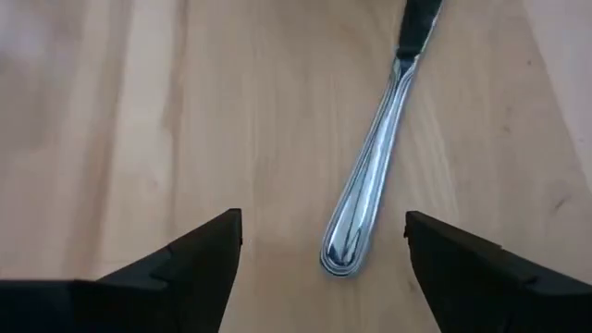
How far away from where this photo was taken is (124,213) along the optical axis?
171 millimetres

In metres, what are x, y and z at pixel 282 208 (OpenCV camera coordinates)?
(-0.007, 0.020, 0.145)

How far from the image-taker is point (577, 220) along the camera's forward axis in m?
0.111

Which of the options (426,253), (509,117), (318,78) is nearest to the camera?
(426,253)

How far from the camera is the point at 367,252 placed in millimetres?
129

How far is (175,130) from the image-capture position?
177 mm

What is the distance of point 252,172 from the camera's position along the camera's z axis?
0.509ft

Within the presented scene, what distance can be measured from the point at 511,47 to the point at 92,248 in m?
0.241

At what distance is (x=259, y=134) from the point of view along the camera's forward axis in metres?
0.160

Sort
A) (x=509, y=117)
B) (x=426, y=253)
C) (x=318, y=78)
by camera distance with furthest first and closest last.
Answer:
(x=318, y=78) → (x=509, y=117) → (x=426, y=253)

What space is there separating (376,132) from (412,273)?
0.209ft

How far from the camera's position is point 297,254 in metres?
0.137

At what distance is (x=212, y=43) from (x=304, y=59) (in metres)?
0.065

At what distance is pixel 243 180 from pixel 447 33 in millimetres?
126

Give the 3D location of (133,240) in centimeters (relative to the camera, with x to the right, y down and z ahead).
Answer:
(-9.1, 4.0, 16.4)

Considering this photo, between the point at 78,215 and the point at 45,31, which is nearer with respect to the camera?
the point at 78,215

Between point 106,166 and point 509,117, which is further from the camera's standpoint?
point 106,166

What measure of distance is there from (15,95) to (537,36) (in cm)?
34.5

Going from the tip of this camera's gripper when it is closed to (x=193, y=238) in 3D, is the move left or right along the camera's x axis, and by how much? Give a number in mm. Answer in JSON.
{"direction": "left", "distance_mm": 37}

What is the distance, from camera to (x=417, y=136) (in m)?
0.137

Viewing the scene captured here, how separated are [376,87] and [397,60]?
17mm

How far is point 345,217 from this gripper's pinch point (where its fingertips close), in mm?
27

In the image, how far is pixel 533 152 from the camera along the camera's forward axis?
4.79 inches

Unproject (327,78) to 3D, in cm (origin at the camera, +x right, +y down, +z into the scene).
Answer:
(1.6, -4.7, 15.8)

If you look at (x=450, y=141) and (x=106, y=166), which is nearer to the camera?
(x=450, y=141)

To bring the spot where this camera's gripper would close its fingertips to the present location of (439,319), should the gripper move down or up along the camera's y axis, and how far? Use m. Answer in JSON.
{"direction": "down", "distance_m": 0.025}

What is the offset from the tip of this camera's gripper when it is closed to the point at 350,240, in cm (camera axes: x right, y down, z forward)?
(1.3, 1.3, 2.2)
